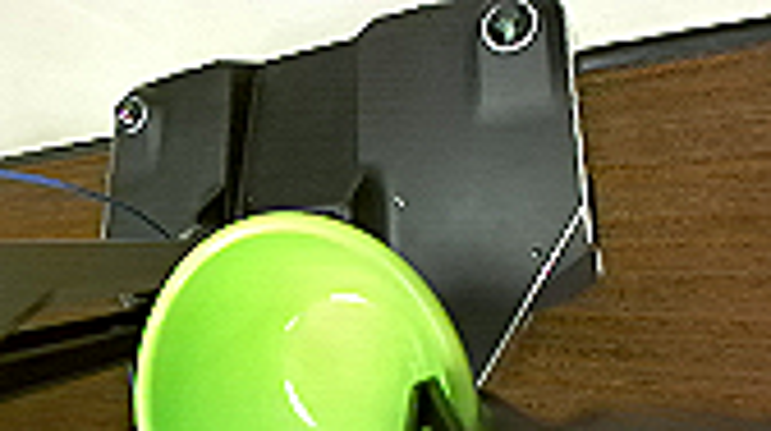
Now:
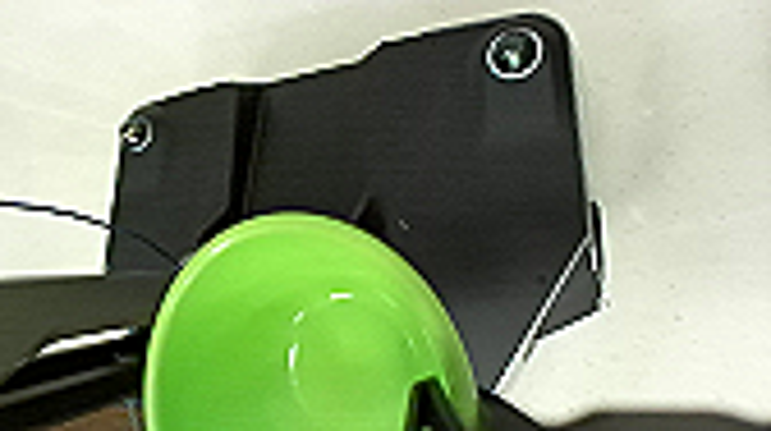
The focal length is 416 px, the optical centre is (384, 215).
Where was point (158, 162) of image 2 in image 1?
[153, 143]
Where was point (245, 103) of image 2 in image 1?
[240, 82]
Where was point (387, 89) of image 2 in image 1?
[381, 65]
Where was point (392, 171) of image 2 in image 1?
[387, 149]
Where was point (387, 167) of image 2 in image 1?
[382, 144]
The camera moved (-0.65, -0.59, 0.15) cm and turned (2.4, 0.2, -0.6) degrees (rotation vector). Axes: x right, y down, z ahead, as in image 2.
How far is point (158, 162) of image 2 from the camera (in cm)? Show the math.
Match in image 1: (153, 143)
Lens distortion: small
With the camera's turn undone = (153, 143) rotated by (-2.4, -0.2, 0.6) degrees = (153, 158)
Disparity in x = 153 − 158 = -5 px, too small to triangulate
Depth ≈ 60.4 cm
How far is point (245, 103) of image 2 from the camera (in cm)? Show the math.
Match in image 1: (240, 82)
Lens distortion: small
With the camera's turn undone = (240, 82) rotated by (-2.4, -0.2, 0.6) degrees = (241, 99)
Disparity in x = 241 − 245 = -4 px, too small to triangulate
Depth ≈ 58.1 cm
